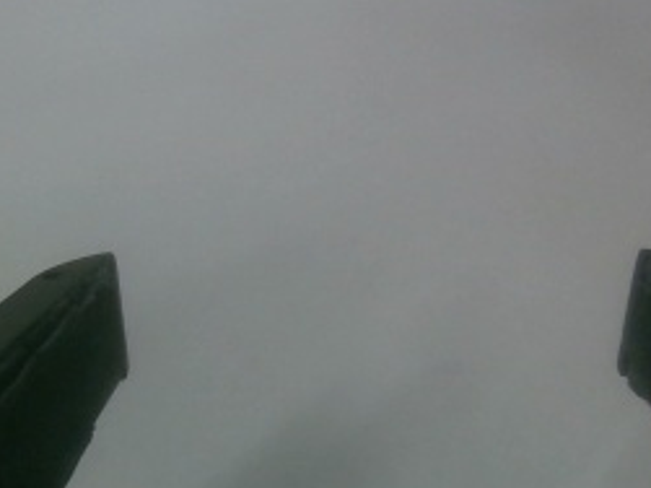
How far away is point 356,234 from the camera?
19.1 cm

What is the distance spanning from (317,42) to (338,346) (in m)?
0.183

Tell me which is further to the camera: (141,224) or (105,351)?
(141,224)

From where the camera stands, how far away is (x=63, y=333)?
0.075 m

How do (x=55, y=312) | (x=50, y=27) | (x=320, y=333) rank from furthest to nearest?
(x=50, y=27) > (x=320, y=333) > (x=55, y=312)

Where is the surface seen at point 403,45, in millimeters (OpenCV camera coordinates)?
(40, -102, 290)

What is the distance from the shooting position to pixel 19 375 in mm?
66

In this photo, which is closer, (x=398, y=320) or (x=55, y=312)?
(x=55, y=312)

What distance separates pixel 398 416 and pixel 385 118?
0.138 meters

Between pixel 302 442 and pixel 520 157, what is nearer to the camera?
pixel 302 442

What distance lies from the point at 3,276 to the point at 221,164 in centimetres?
8.3

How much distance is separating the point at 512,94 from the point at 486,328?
0.140 m

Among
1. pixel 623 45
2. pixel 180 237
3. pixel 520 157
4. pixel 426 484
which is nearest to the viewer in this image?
pixel 426 484

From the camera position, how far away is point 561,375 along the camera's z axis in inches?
6.20

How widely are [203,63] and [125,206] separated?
103mm

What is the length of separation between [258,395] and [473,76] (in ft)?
0.640

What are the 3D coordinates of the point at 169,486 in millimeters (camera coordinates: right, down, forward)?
(-36, 56, 129)

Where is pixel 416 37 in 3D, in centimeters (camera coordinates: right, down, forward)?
(4.8, -10.9, 29.7)

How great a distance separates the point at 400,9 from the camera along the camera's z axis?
32.2cm

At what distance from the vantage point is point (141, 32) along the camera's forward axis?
284 mm

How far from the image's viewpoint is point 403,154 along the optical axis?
22.5 centimetres

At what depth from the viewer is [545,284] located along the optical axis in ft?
0.594

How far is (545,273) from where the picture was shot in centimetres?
18.4
